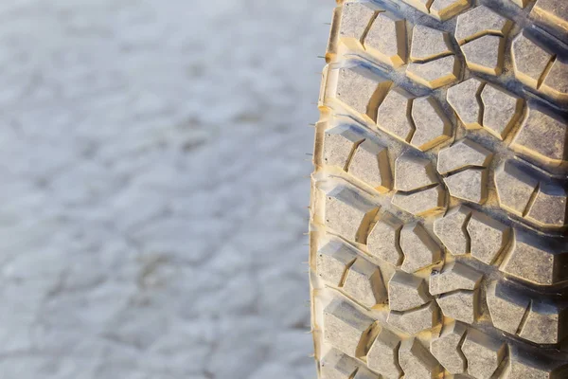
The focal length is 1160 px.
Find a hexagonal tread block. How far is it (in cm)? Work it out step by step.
Pixel: (529, 60)
Edges: (523, 31), (535, 88)
Apparent size = sqrt((535 - 523)^2 + (88 - 31)^2) = 58 px
True size: about 4.3 cm
Distance from the camera = focal length * true size / apparent size = 1160 * 4.3 / 58 = 86.0 cm
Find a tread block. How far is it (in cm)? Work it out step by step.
Pixel: (346, 328)
Edges: (330, 302), (363, 355)
Apparent size = sqrt((363 - 330)^2 + (355 - 302)^2) = 62 px
True size: about 5.5 cm
Distance from the camera = focal length * true size / apparent size = 1160 * 5.5 / 62 = 102.9 cm
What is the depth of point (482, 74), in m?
0.891
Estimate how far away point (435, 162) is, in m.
0.933
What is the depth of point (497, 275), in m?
0.927
